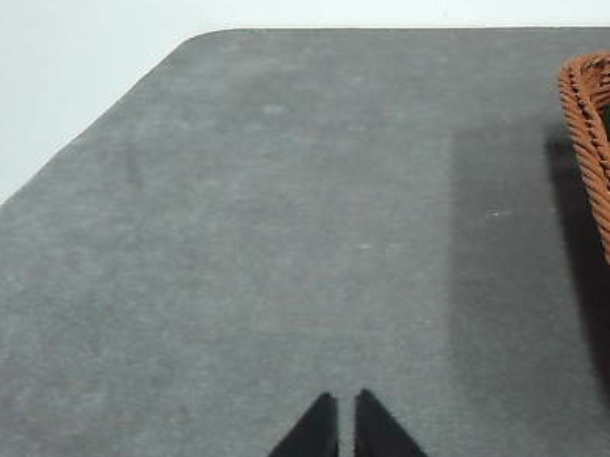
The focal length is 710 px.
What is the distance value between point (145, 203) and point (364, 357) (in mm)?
194

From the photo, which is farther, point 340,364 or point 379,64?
point 379,64

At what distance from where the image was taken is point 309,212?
415mm

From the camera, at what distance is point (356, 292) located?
13.63 inches

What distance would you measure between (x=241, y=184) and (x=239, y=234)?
5.9 cm

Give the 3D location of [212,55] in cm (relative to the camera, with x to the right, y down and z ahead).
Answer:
(-9.0, -17.1, 71.1)

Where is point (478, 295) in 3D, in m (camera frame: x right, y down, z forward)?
(0.083, 0.032, 0.336)

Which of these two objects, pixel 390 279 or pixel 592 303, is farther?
pixel 390 279

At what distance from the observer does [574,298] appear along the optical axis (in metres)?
0.328

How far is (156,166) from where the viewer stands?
0.483m

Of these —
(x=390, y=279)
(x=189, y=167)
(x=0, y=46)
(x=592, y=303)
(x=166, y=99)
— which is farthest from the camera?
(x=0, y=46)

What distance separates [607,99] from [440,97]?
16.2 cm

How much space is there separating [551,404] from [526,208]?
0.155 meters

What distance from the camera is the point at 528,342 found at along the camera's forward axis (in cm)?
30.6

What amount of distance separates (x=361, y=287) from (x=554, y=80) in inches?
12.69

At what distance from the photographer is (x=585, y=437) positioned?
0.258m

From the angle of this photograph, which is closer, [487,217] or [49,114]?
[487,217]

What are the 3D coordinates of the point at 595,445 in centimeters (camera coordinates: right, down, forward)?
(10.7, 8.0, 25.5)

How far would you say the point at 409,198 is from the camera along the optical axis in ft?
1.382

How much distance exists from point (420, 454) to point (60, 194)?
400 mm

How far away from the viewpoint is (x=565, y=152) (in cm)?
45.6

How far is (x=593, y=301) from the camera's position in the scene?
324 millimetres

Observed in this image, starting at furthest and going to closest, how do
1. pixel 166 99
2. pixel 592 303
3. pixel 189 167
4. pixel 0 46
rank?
pixel 0 46 > pixel 166 99 > pixel 189 167 > pixel 592 303
